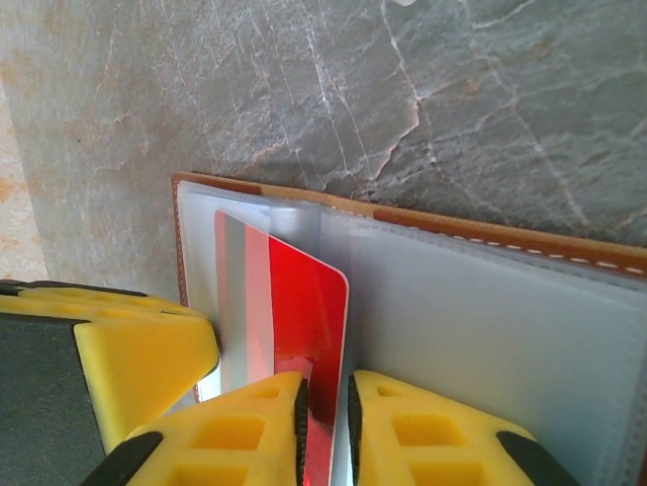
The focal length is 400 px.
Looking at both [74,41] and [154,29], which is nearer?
[154,29]

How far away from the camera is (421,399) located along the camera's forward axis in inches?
2.93

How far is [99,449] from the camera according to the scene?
0.097 m

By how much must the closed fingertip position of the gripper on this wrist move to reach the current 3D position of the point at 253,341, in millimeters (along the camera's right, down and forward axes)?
(-21, -7, 17)

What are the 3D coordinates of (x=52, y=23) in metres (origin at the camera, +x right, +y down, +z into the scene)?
(-0.175, -0.137, 0.248)

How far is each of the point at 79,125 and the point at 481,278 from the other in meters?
0.272

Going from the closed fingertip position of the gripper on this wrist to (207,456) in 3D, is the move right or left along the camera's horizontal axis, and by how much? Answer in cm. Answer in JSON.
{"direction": "left", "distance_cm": 1.8}

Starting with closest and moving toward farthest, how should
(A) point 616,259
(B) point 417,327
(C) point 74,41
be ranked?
(A) point 616,259 < (B) point 417,327 < (C) point 74,41

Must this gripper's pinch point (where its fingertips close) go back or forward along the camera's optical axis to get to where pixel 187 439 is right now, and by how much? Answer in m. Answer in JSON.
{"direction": "back", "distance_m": 0.031}

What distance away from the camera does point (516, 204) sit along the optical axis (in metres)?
0.066

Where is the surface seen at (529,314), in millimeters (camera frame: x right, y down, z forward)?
(32, 12, 62)

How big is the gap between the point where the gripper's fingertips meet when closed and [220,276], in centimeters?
4.8

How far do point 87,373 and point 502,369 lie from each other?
9.4 centimetres

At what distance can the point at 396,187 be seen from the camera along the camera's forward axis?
3.25 inches

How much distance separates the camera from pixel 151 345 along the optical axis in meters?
0.108

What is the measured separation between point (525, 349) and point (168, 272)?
16.4 centimetres

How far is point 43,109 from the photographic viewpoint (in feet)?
1.036

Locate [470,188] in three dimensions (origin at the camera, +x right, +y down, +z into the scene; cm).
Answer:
(2.6, -0.9, 7.1)

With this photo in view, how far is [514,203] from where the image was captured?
6.6 cm

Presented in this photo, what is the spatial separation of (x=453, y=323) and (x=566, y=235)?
2.4cm

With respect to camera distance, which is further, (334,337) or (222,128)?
(222,128)

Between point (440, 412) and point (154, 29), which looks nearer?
point (440, 412)

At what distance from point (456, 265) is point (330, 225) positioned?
0.032 m

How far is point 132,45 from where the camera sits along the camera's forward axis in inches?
6.50

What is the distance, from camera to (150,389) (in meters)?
0.106

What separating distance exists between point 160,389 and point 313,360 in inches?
1.92

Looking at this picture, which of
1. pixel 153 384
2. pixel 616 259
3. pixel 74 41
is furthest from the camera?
pixel 74 41
